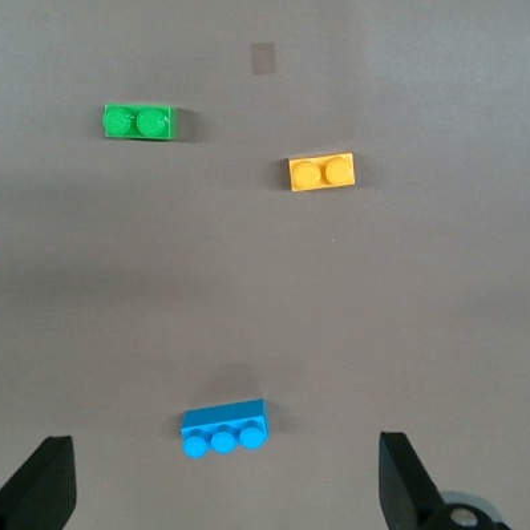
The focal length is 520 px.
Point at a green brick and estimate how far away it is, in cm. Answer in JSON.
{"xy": [126, 122], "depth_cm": 47.8}
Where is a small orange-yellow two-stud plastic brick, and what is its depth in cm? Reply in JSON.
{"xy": [332, 170], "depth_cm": 49.5}
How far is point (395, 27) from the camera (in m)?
0.507
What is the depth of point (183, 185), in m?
0.545
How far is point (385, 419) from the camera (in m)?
0.612
